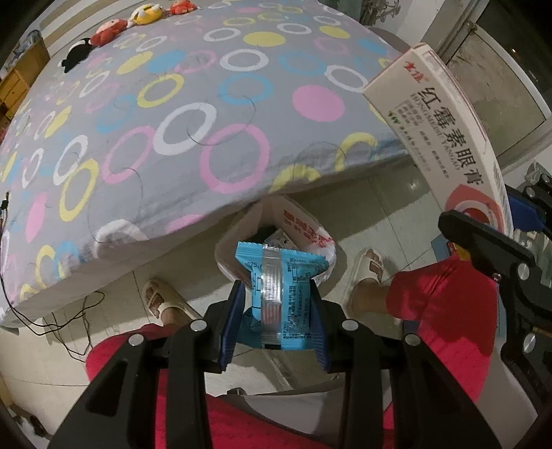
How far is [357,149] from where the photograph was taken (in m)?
0.31

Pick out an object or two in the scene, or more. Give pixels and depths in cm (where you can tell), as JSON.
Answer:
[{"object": "black cable", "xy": [69, 321]}, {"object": "blue snack wrapper", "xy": [278, 294], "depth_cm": 9.9}, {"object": "white plastic bag", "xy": [303, 234], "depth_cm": 58.2}]

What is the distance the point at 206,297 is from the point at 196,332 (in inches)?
24.70

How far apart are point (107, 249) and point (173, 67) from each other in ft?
1.32

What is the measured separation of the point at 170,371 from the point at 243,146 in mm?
277

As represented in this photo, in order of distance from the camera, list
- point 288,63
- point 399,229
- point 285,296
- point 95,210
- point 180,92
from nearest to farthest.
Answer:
point 285,296 < point 95,210 < point 180,92 < point 288,63 < point 399,229

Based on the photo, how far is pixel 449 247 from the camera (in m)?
0.66

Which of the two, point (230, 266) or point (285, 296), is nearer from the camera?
point (285, 296)

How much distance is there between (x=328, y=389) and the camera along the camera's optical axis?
24.8cm

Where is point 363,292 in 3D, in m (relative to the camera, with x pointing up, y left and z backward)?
(-0.185, -0.274, -0.593)

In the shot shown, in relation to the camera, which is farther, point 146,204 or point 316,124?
point 316,124

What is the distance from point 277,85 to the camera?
1.049 ft

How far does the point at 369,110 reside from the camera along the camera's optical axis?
1.060ft

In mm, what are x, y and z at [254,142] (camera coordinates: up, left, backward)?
(126, 28, -279)

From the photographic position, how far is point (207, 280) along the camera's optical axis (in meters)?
0.66

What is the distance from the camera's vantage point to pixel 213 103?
0.968 ft

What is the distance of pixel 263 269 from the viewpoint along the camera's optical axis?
10.5cm

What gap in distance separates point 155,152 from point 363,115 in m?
0.35
